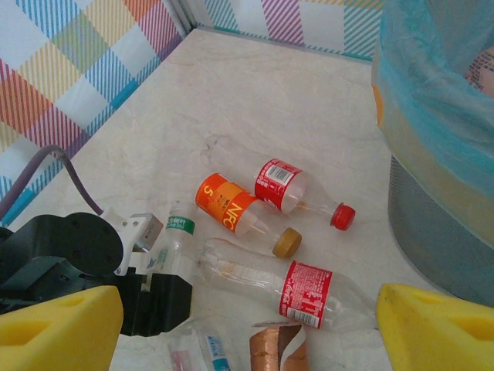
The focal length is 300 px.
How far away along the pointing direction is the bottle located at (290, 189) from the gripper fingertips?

approximately 27.4 cm

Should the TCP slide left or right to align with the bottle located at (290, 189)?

right

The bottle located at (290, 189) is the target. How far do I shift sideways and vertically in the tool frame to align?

right: 5.7 cm and down: 10.0 cm

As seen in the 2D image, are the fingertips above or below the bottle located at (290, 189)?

below

